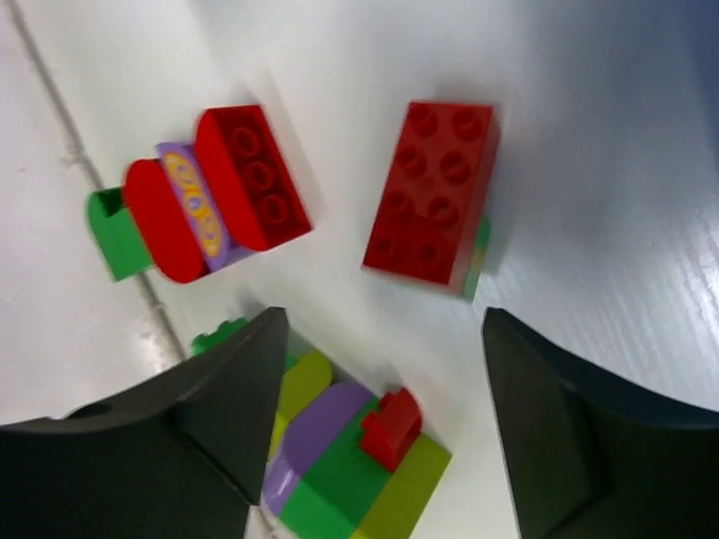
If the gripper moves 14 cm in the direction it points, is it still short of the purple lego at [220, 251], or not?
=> no
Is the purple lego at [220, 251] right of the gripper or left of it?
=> left
